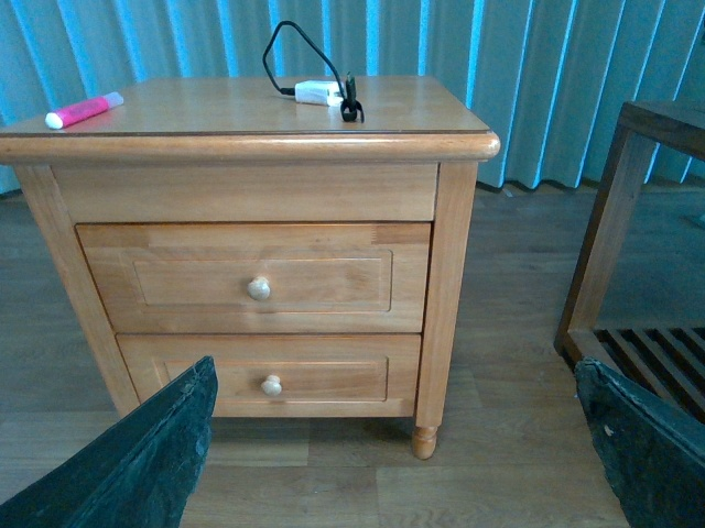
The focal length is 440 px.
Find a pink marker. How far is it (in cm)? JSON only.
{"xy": [57, 120], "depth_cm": 42.3}
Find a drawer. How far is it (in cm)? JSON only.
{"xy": [332, 374], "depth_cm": 56.0}
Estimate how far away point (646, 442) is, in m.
0.077
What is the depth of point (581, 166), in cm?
155.7
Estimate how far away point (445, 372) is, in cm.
55.9
